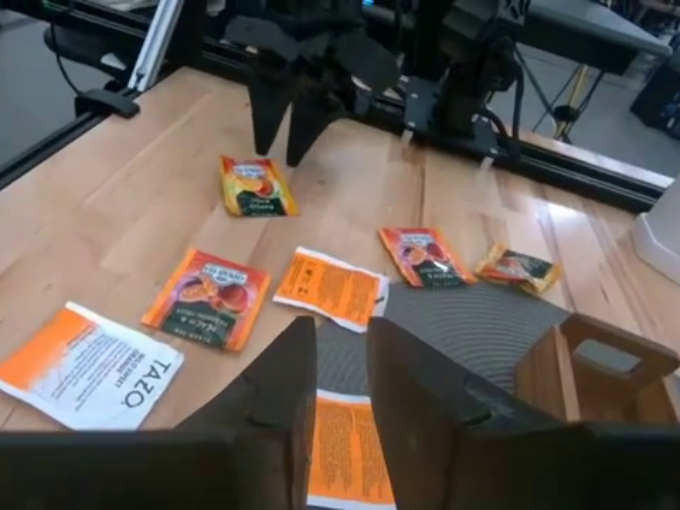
1. Determine whether the spot at pixel (642,88) is positioned at a distance of less than 80 inches from the camera.
(a) Yes
(b) No
b
2. Please identify which of the spot at pixel (306,26) and the spot at pixel (184,333) is nearest the camera.
(a) the spot at pixel (184,333)
(b) the spot at pixel (306,26)
a
3. Is it the spot at pixel (3,109) or the spot at pixel (410,237) that's closer to the camera?
(a) the spot at pixel (3,109)
(b) the spot at pixel (410,237)
b
4. between the spot at pixel (167,347) and the spot at pixel (597,204) which is further from camera
(a) the spot at pixel (597,204)
(b) the spot at pixel (167,347)
a
5. Determine the distance from the spot at pixel (642,88) to the spot at pixel (167,347).
(a) 720 inches
(b) 387 inches
(c) 112 inches
(d) 208 inches
d
6. Length of the straight line joining the spot at pixel (597,204) and the spot at pixel (3,109)?
(a) 142 inches
(b) 85 inches
(c) 394 inches
(d) 237 inches
b
